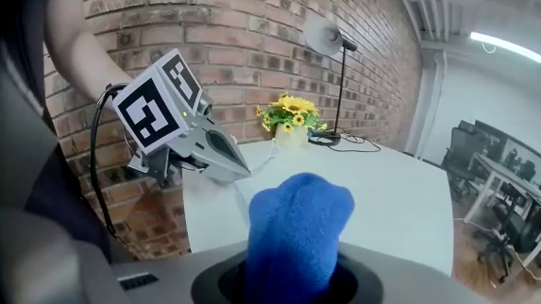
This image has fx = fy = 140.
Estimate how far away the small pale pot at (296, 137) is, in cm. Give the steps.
Real span ≈ 11.5 cm
Edge pixels: (275, 135), (307, 135)
Apparent span = 307 - 275 = 32 px
Distance from the camera = focal length × real span / apparent span = 140 × 11.5 / 32 = 50.3 cm
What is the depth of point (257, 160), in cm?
38.3
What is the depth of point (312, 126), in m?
0.428
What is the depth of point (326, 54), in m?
0.457
